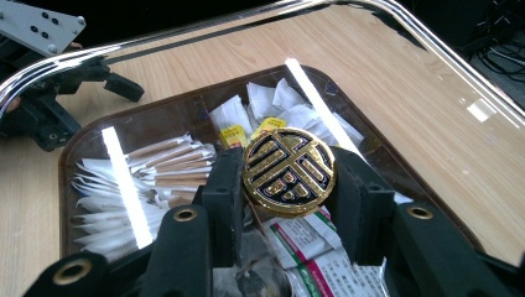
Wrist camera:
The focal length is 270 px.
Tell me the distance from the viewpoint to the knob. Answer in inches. Its depth is about 3.6 inches.
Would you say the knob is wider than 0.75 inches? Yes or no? yes
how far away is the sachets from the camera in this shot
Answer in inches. Around 9.3 inches.
